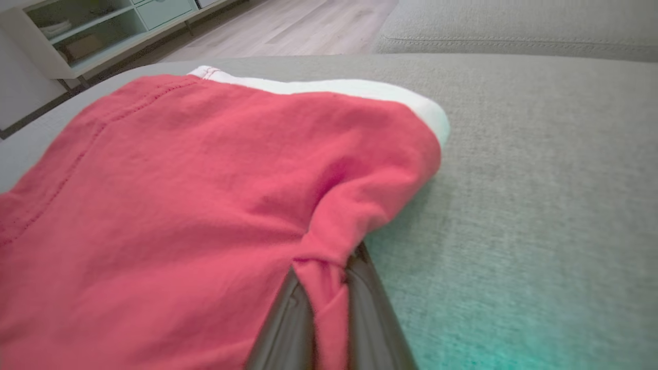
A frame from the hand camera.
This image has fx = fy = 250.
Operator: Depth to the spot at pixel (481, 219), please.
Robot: About 102 mm
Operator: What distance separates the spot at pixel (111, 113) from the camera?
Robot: About 128 mm
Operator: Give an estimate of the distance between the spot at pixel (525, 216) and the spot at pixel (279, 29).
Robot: About 1998 mm
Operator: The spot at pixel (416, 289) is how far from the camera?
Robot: About 90 mm
